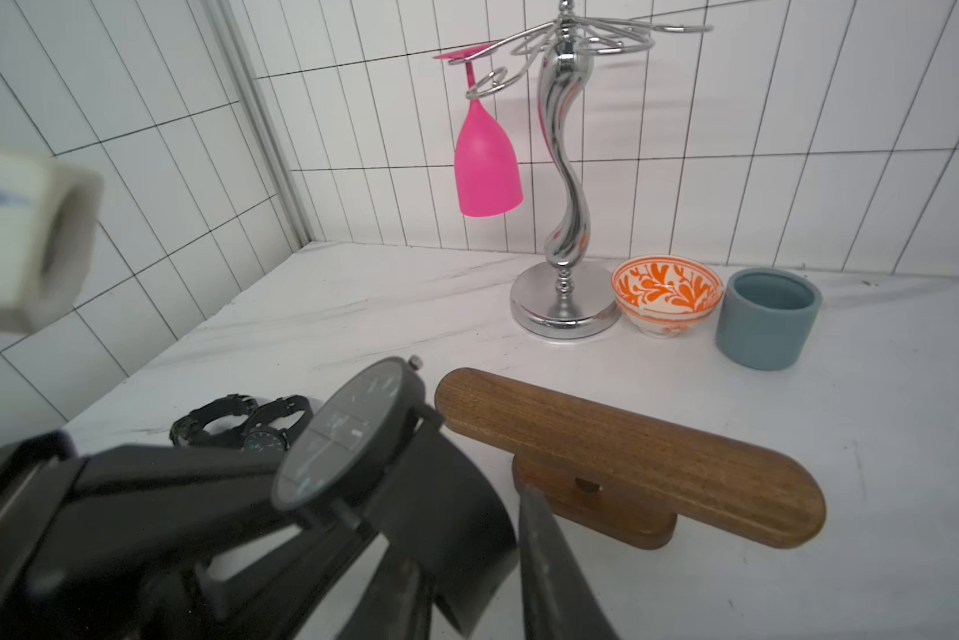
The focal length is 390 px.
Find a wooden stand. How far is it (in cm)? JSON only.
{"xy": [618, 468], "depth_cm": 25.9}
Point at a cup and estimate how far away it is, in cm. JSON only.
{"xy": [757, 331], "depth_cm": 37.6}
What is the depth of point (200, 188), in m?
0.671
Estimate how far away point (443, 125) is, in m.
0.636
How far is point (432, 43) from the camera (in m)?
0.580
